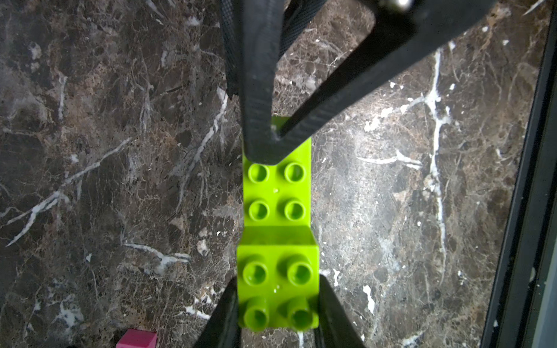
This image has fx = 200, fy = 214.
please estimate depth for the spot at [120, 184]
approximately 0.212 m
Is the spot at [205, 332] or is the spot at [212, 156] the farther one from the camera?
the spot at [212, 156]
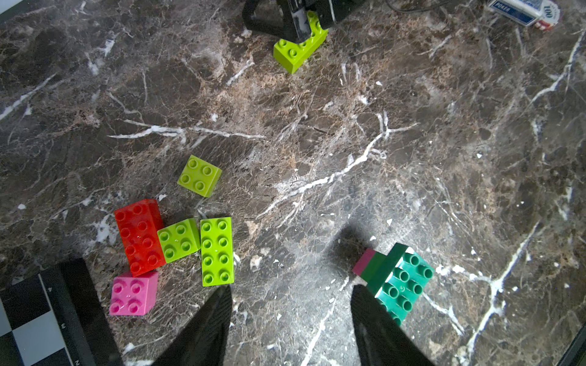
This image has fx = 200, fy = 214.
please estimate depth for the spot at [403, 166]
approximately 0.256 m
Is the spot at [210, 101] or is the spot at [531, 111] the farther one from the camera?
the spot at [531, 111]
